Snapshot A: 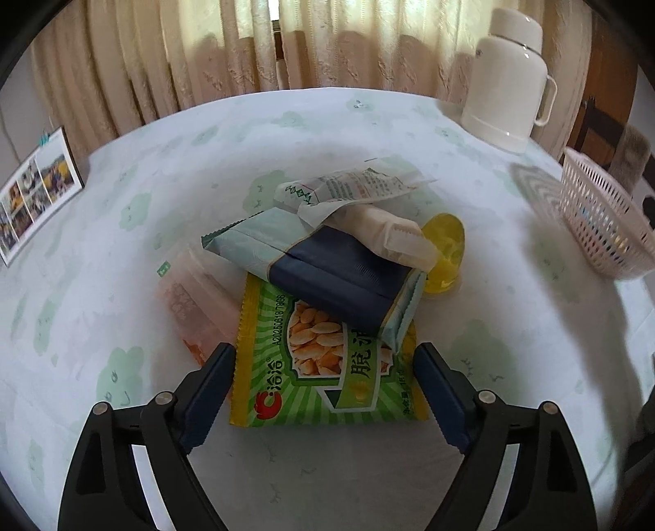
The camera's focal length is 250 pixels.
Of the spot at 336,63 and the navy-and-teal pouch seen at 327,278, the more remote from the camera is the spot at 336,63.
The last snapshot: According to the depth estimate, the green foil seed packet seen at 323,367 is 103 mm from the camera.
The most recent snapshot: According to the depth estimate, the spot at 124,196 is 225 mm from the camera.
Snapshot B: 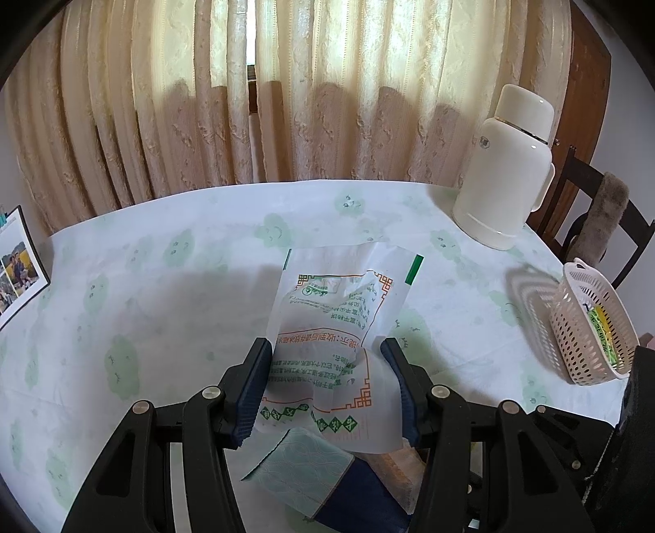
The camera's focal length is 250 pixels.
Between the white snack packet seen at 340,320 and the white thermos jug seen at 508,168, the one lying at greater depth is the white thermos jug.
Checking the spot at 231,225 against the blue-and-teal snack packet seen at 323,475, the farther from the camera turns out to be the spot at 231,225.
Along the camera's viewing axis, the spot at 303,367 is 100 mm out.
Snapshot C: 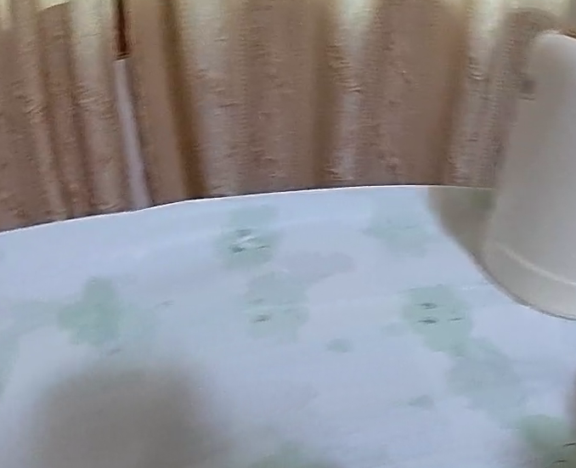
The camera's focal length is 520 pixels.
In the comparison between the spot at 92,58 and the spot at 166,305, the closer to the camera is the spot at 166,305.
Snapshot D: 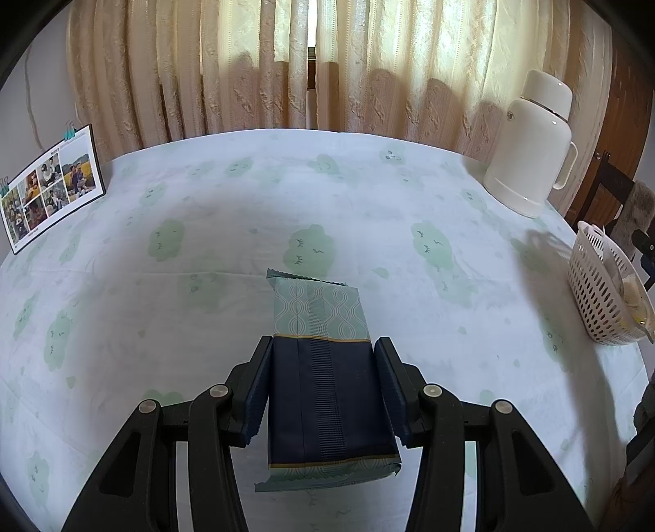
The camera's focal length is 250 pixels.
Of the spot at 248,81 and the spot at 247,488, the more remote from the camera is the spot at 248,81.
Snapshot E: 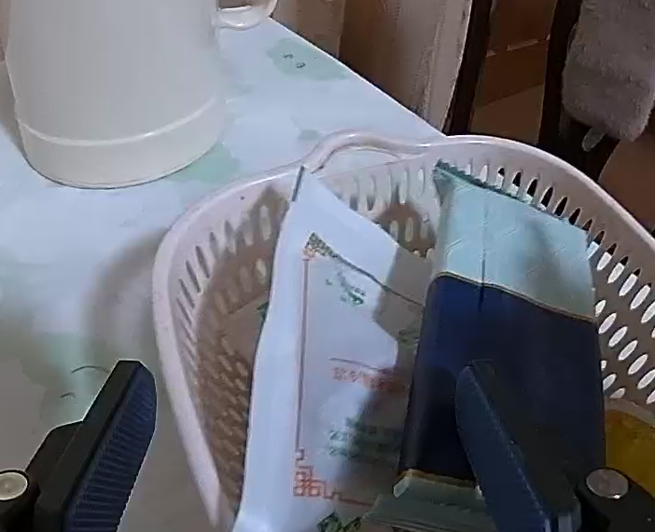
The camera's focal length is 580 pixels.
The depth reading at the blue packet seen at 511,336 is 141 mm.
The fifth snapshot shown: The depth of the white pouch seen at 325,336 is 140 mm.
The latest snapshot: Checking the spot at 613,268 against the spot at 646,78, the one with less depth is the spot at 613,268.
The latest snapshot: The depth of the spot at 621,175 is 1613 mm.
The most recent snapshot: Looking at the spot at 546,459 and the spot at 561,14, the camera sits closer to the spot at 546,459.
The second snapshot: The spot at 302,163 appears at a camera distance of 687 mm.
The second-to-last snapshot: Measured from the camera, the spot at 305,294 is 140 mm away.
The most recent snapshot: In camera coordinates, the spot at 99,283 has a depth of 241 mm.
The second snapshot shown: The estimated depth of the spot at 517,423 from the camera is 52 mm.
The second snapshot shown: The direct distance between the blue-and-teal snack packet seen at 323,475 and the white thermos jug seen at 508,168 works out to 379 mm.
